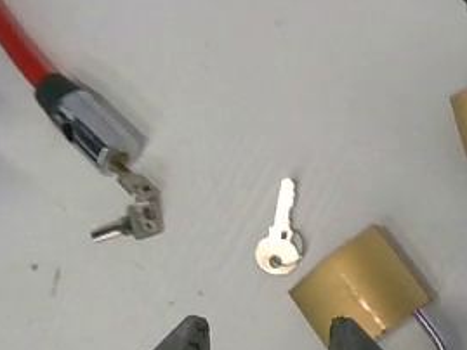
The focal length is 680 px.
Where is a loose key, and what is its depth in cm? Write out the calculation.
Position in the image: (275, 239)
Edges: (278, 191), (278, 274)
Apparent size = 274 - 191 = 83 px
Physical size ~ 3.8 cm
Distance from the camera = focal length * physical size / apparent size = 680 * 3.8 / 83 = 31.1 cm
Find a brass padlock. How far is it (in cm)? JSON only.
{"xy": [365, 285], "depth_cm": 27.7}
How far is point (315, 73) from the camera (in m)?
0.31
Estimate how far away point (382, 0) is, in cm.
30.0
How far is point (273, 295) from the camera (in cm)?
30.9
